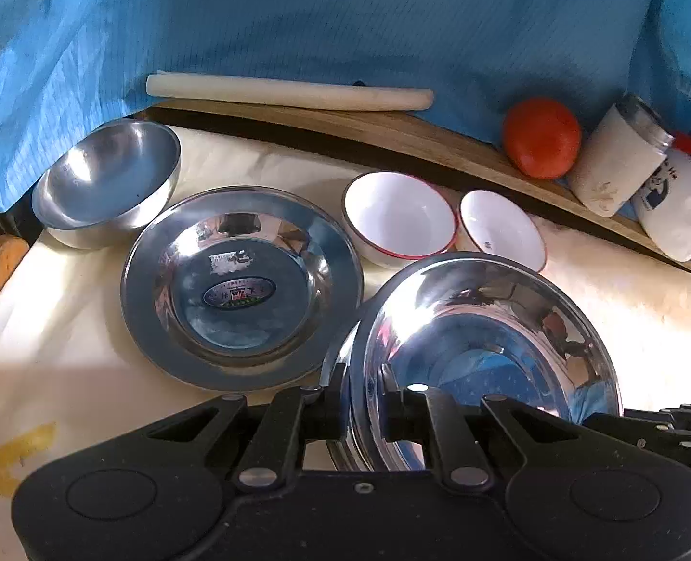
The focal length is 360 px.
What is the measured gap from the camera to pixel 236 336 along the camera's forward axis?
21.8 centimetres

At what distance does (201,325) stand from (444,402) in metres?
0.174

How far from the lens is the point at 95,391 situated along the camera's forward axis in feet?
0.549

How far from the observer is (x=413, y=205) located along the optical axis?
30.2 cm

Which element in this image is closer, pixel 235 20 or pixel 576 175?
pixel 235 20

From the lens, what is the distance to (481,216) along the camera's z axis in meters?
0.304

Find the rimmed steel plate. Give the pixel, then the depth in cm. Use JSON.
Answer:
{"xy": [241, 286], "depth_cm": 23.8}

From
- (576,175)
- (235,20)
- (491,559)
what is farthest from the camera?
(576,175)

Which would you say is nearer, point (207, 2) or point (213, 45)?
point (207, 2)

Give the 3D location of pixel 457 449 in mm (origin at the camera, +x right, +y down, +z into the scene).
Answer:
(22, 34, 64)

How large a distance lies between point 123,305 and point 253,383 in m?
0.093

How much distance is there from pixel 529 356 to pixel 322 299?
0.441 ft

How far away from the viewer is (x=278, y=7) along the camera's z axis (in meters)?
0.221

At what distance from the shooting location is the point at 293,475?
0.201 ft

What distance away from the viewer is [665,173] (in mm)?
244

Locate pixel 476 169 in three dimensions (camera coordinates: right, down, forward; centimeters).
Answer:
(11.1, -9.5, 28.5)

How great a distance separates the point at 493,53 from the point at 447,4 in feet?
0.196

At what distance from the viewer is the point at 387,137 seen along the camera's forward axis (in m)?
0.273
